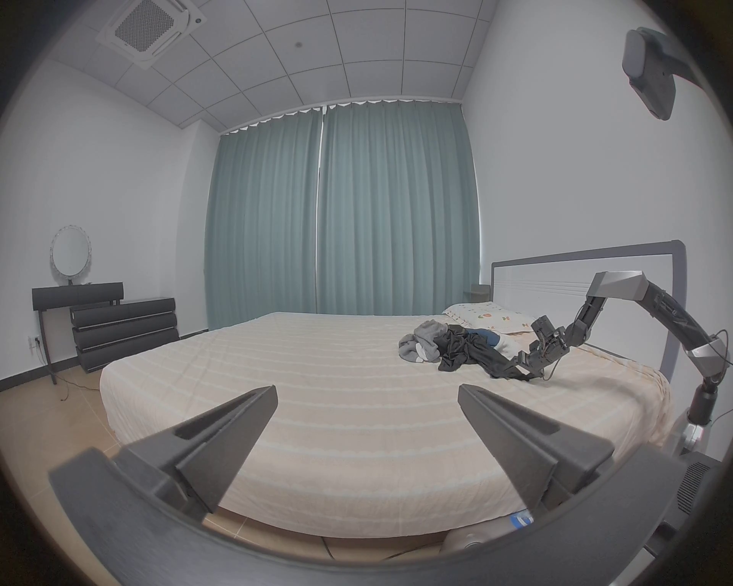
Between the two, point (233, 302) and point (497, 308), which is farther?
point (233, 302)

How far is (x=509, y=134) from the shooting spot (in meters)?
1.05

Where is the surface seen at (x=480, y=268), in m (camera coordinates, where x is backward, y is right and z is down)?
(-1.865, 1.190, -0.247)

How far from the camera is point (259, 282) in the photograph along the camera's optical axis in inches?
83.02

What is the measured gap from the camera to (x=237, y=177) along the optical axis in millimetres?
2052

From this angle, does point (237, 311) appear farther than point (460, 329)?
Yes

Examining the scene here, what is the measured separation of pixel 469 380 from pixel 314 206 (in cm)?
205.8

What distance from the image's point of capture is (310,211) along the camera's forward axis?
198.7 centimetres

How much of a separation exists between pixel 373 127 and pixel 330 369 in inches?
97.20

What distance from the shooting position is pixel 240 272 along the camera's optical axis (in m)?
2.13

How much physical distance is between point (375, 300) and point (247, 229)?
5.616 ft

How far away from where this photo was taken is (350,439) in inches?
13.22

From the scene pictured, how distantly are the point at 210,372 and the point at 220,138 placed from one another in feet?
11.09

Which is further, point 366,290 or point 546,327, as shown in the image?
point 366,290

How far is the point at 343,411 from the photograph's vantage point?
42.8cm

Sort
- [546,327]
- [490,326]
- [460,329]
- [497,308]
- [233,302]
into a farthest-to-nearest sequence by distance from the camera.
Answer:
[233,302] > [497,308] > [490,326] > [460,329] > [546,327]

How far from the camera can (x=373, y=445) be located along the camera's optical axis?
1.055ft

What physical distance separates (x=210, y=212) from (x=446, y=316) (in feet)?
10.09

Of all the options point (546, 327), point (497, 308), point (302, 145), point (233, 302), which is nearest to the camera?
point (546, 327)

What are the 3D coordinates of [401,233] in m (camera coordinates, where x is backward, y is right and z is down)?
(-1.914, 0.356, -0.592)

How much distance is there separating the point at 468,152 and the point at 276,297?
2711 millimetres

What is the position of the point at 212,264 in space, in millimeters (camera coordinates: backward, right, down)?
(-2165, -1977, -364)

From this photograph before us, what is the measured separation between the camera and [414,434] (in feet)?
1.13
